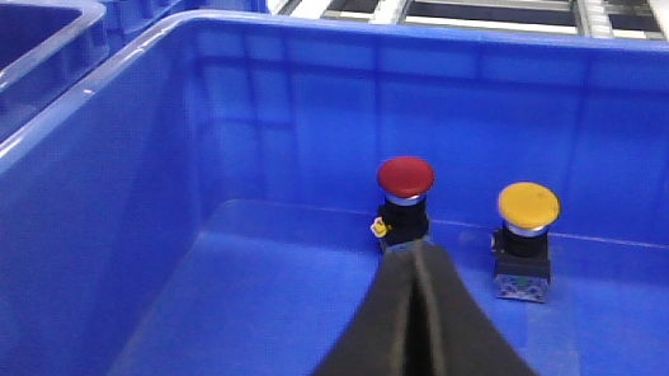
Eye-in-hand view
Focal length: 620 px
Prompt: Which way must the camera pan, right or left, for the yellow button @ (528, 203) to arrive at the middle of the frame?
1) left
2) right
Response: 2)

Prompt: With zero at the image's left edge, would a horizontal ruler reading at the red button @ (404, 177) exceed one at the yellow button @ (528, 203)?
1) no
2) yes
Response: 1)

